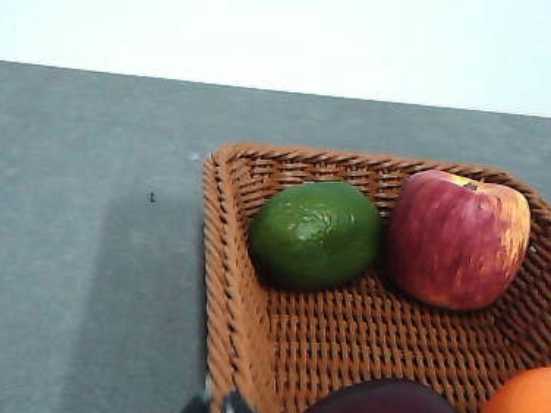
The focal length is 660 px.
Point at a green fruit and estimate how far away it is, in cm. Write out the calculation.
Position in the image: (315, 233)
Edges: (249, 235), (380, 235)
Apparent size = 380 − 249 = 131 px
Actual size ≈ 7.1 cm
Distance from the camera = focal length × actual size / apparent size = 660 × 7.1 / 131 = 35.8 cm
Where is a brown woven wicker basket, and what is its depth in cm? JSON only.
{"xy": [286, 349], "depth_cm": 32.4}
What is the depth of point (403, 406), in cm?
21.2
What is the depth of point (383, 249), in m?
0.380
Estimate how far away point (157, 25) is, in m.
0.692
